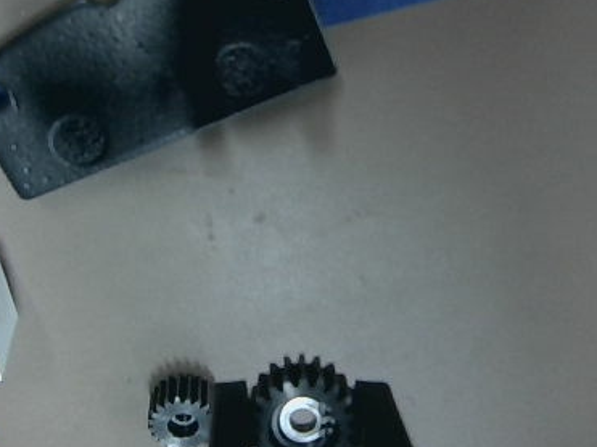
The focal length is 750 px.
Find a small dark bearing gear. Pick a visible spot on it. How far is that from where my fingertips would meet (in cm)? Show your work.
Where the fingertips would meet: pixel (300, 427), depth ≈ 16.0 cm
Small dark bearing gear: pixel (300, 399), depth ≈ 14.4 cm
Forward = object depth − fingertip depth = 14.4 − 16.0 = -1.6 cm
Right of the fingertips ≈ -0.1 cm
Down from the fingertips ≈ -1.1 cm
Distance = √(forward² + right² + down²) = √((-1.6)² + (-0.1)² + (-1.1)²) = 1.9 cm
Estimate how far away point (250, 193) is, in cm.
20.6
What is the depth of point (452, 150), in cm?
20.2
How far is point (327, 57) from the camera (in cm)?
18.0
